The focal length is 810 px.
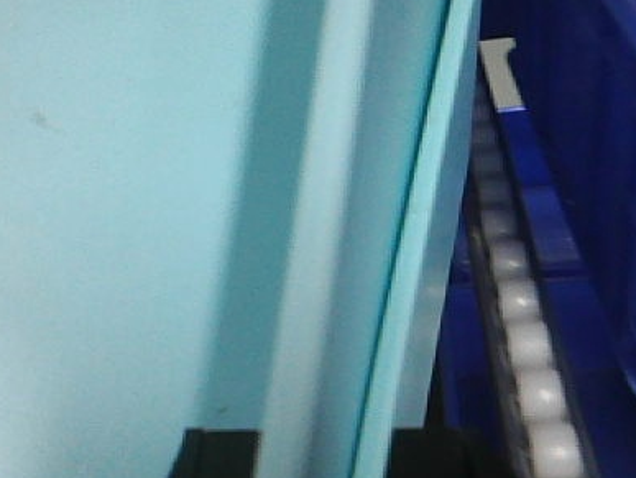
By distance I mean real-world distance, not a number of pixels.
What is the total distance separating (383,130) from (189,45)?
115 mm

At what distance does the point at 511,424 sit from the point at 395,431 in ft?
1.139

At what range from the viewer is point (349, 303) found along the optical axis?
0.112 metres

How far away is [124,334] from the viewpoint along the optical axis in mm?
211

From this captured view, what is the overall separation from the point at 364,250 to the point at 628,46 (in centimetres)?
29.4

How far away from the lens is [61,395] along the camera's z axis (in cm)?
21.3

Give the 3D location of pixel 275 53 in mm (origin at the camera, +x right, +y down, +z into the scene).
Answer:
(-11, -49, 216)

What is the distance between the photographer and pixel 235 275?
21.1 cm

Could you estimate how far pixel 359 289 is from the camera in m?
0.114

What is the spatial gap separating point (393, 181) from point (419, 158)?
1.1cm

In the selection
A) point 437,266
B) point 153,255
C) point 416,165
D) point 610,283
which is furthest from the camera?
point 610,283

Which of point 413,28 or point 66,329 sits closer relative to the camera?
point 413,28

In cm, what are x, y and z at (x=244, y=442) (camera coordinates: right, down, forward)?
(-1.0, 2.6, 10.4)

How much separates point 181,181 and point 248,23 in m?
0.046

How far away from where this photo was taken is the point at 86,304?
213mm

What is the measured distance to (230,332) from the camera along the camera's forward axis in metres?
0.210

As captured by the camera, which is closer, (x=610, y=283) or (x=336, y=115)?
(x=336, y=115)

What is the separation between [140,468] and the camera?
0.209 metres

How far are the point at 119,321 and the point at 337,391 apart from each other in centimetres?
12.1

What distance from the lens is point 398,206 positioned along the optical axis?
126 mm

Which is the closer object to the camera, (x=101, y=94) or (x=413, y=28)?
(x=413, y=28)

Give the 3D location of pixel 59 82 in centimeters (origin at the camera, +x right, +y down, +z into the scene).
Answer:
(-6.9, -4.2, 22.0)

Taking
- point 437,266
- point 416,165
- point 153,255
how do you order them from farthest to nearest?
point 153,255
point 437,266
point 416,165
